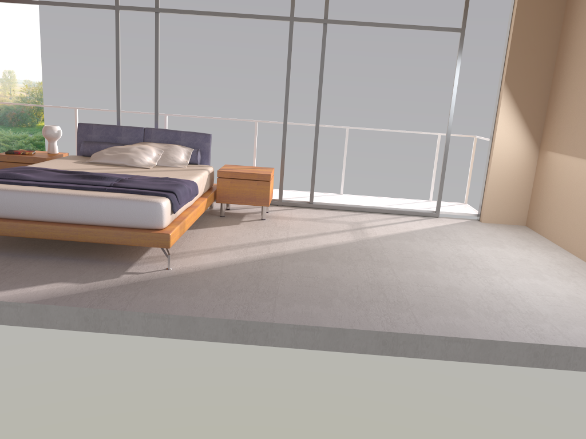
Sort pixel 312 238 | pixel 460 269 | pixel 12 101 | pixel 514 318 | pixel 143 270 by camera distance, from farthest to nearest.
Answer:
pixel 12 101, pixel 312 238, pixel 460 269, pixel 143 270, pixel 514 318

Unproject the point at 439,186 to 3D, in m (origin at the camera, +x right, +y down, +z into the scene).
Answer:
(1.96, -0.44, 6.77)

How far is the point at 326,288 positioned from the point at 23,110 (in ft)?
78.4

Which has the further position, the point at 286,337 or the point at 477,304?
the point at 477,304

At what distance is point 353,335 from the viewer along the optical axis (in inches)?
132

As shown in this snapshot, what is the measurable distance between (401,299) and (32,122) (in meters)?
24.4

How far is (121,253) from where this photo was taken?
4.52 metres

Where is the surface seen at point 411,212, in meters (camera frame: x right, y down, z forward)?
(1.61, -0.10, 6.86)

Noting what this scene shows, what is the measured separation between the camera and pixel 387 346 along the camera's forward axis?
3372 millimetres

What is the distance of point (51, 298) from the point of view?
3.50 meters

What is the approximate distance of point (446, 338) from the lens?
11.0 ft

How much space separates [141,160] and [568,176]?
190 inches

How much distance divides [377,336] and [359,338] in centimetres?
12

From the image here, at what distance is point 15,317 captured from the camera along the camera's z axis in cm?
343

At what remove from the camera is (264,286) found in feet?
13.1

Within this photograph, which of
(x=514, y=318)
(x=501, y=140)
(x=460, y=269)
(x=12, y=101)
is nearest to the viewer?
(x=514, y=318)

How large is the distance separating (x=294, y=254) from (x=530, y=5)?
14.0ft

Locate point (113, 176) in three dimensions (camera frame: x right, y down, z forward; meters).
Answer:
(-1.65, -0.39, 4.65)

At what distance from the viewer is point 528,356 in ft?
11.0

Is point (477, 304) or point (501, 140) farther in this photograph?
point (501, 140)

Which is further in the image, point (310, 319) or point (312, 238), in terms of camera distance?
point (312, 238)

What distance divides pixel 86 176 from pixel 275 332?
2451 mm

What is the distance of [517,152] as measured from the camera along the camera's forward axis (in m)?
6.52
